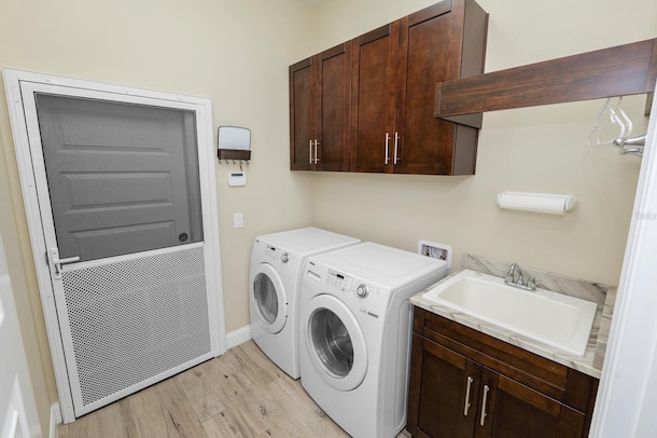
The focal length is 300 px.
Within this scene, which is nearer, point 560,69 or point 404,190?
point 560,69

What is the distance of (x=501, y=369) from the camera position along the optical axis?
1.25 m

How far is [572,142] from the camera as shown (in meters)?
1.44

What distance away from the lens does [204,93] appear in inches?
81.6

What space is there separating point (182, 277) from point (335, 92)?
170 centimetres

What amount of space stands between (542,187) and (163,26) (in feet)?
7.88

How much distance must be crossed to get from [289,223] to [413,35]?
1.74 meters

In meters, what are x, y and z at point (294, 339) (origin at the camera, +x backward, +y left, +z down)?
(-2.07, 0.23, 0.82)

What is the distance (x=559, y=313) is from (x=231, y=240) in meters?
2.13

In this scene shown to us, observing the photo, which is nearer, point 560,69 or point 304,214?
point 560,69

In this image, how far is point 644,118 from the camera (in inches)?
49.6

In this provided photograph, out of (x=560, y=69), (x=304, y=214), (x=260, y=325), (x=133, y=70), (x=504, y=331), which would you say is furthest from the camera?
(x=304, y=214)

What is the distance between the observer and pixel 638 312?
0.53 meters

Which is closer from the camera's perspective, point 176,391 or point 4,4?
point 4,4

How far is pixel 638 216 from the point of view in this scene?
1.75 feet

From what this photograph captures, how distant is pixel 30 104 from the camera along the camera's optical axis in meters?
1.49

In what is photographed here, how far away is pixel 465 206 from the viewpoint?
185 cm

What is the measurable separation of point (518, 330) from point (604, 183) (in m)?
0.81

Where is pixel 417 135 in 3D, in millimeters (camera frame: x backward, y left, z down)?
(-1691, -504, -475)

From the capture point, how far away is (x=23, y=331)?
1358 millimetres

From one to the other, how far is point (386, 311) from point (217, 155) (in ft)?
5.22

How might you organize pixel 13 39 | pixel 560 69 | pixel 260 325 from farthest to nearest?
pixel 260 325
pixel 13 39
pixel 560 69

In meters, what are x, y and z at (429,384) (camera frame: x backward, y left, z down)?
(-1.54, -0.52, 0.85)
